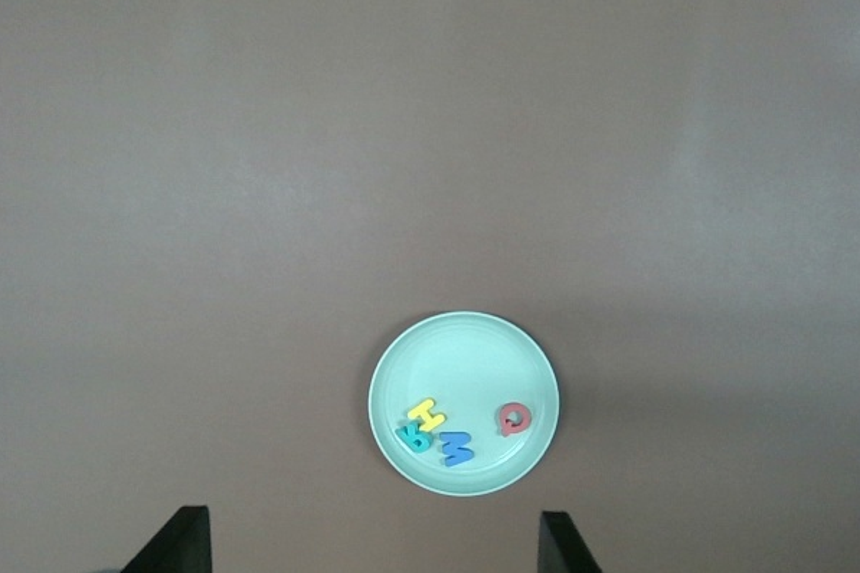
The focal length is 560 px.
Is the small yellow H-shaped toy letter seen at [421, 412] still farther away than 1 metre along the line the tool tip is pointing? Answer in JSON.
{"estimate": false}
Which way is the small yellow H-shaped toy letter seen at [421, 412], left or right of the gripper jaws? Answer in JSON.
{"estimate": "right"}
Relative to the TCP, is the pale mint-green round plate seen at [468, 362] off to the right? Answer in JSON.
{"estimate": true}
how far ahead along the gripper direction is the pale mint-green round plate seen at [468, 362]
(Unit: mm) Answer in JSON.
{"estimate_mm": 437}
